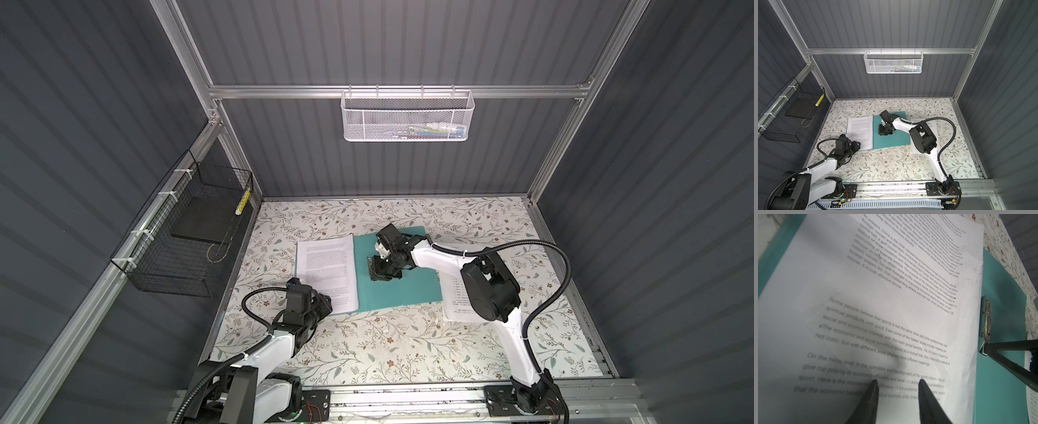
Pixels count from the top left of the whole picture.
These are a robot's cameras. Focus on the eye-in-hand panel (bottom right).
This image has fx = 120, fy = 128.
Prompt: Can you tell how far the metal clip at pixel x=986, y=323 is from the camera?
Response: 19.9 cm

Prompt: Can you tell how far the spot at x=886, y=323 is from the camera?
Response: 11.0 cm

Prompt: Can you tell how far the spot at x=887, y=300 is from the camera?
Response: 11.2 cm

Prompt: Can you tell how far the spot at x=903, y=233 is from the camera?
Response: 13.3 cm

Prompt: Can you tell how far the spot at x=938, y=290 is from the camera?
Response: 15.2 cm

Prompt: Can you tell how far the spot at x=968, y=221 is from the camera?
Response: 22.3 cm

